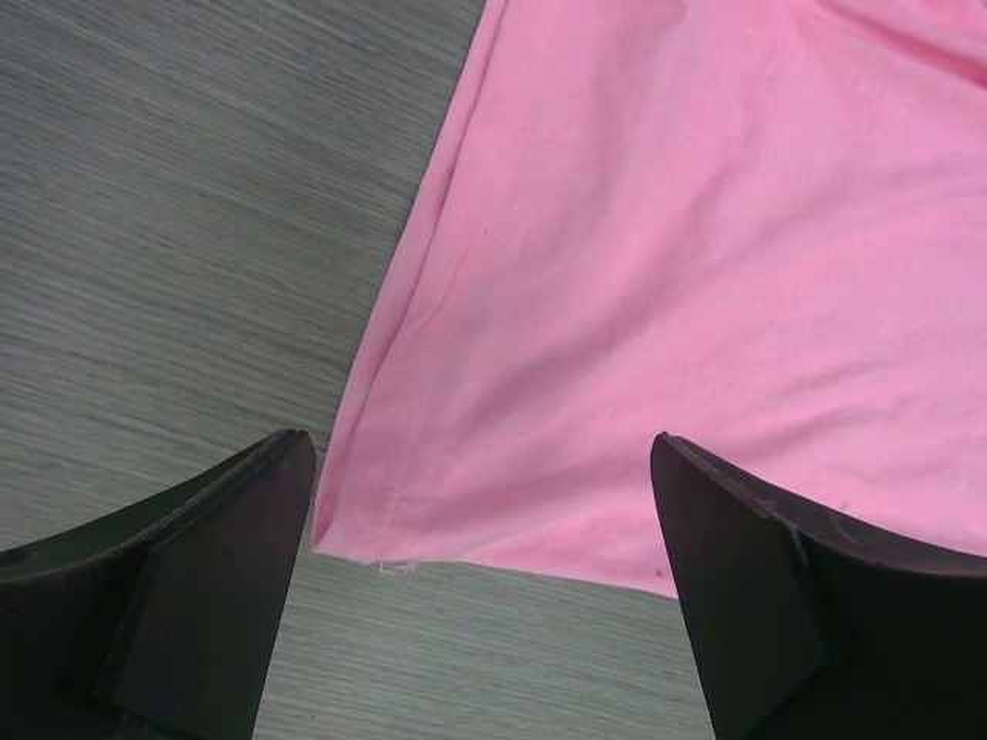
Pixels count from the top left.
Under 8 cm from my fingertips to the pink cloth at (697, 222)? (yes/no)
No

